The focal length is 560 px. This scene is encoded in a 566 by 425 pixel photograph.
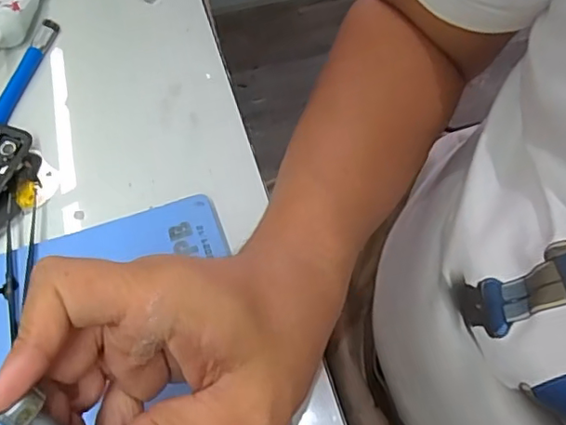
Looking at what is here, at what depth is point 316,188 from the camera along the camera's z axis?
0.967ft

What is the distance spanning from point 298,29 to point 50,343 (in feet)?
4.879

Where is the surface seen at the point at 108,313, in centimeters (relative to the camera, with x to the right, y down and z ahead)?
(-6.3, 3.6, 19.3)

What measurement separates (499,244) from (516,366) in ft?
0.196

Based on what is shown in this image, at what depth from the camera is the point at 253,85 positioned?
4.753 feet

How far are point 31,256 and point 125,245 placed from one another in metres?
0.057

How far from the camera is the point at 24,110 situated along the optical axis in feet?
1.454

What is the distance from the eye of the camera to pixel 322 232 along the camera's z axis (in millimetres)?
274

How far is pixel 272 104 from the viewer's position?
56.33 inches

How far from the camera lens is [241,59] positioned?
4.833 ft

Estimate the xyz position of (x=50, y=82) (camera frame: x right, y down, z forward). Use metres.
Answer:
(-0.198, -0.111, 0.441)

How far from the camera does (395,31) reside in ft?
1.186

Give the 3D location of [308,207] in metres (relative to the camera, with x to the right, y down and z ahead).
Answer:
(0.010, -0.003, 0.285)

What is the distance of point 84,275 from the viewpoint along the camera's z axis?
0.191 m

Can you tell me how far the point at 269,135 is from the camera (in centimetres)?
141.9

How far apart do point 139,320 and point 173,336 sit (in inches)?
0.53
